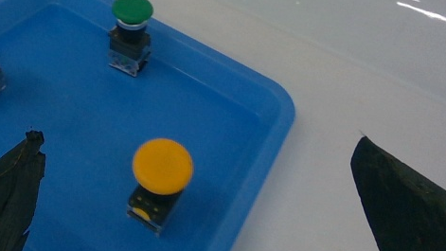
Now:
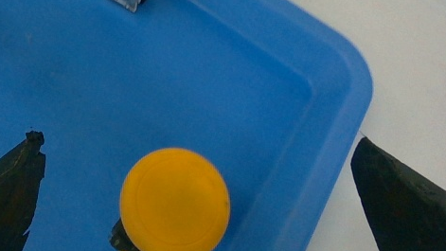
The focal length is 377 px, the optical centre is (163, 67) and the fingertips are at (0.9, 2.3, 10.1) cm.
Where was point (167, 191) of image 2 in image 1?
[157, 158]
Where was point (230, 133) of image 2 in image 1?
[201, 148]
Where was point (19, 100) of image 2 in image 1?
[62, 135]
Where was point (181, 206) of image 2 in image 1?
[165, 165]
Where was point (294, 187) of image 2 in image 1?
[242, 175]
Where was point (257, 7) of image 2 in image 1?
[216, 67]
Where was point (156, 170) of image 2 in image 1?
[151, 149]
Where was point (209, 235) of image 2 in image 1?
[182, 178]
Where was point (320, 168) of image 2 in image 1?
[258, 162]
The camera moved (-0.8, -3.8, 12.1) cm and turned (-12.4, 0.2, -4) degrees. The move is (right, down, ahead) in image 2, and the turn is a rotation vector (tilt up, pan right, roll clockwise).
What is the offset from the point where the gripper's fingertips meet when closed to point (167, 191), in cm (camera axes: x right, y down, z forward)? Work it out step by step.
Same point in image 1: (157, 158)
Lens distortion: small
Without the rotation = (157, 158) rotated by (12.4, -0.2, 4) degrees = (153, 74)
Shift in y = 74 - 191 = -117 px
Pixels from centre = 74 - 67 = 7 px
Depth = (focal length * move down - pixels from centre * move ahead) / shift = (377 * (-3.8) - 7 * 12.1) / (-117) = (-1432.6 - 84.7) / (-117) = -1517.3 / (-117) = 13.0 cm
Right of the camera = (x - centre x) * depth / focal length = (167 - 163) * 13.0 / 377 = 0.1 cm
Down from the camera = (y - centre y) * depth / focal length = (191 - 67) * 13.0 / 377 = 4.3 cm
From the fingertips = (right, down, depth) - fingertips = (0.1, 4.3, 13.0) - (0.9, 2.3, 10.1) = (-0.8, 2.0, 2.9) cm
Is that point where the fingertips would close? no
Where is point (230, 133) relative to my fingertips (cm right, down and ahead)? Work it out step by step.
Same point in image 1: (201, 148)
Lens distortion: small
Without the rotation = (201, 148) rotated by (12.4, -0.2, 4) degrees = (196, 68)
Shift in y = 68 - 133 = -65 px
Pixels from centre = 68 - 67 = 1 px
Depth = (focal length * move down - pixels from centre * move ahead) / shift = (377 * (-3.8) - 1 * 12.1) / (-65) = (-1432.6 - 12.1) / (-65) = -1444.7 / (-65) = 22.2 cm
Right of the camera = (x - centre x) * depth / focal length = (230 - 163) * 22.2 / 377 = 3.9 cm
Down from the camera = (y - centre y) * depth / focal length = (133 - 67) * 22.2 / 377 = 3.9 cm
From the fingertips = (right, down, depth) - fingertips = (3.9, 3.9, 22.2) - (0.9, 2.3, 10.1) = (3.0, 1.6, 12.1) cm
Is that point where the fingertips would close? no
